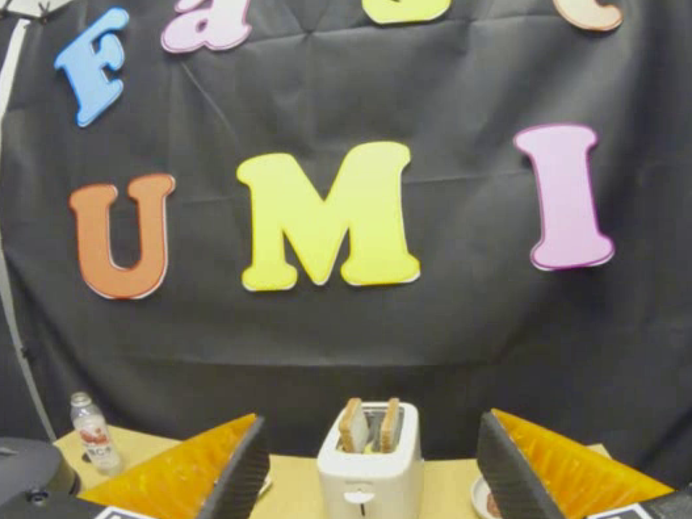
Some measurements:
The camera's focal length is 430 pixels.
From where this photo was taken, how far away is the white toaster @ (372, 486) in meters? Roughly is fine. 0.46
Tell me: the surface at (121, 376) or the surface at (545, 189), which is nearer the camera? surface at (545, 189)
what depth is the surface at (97, 386) at
Give it in meters. Roughly is fine. 0.94
Is the gap between the camera and the surface at (173, 313) smaller than 1.5 meters? Return a boolean. True
Estimate depth: the surface at (537, 80). Give it in meters. Roughly is fine. 0.75
how far away is the surface at (57, 287) from the camera in this shot
Give it in meters. Roughly is fine. 0.93
Compute the depth of the surface at (453, 310) in camera coordinates. Give it in meters. Roughly is fine. 0.80
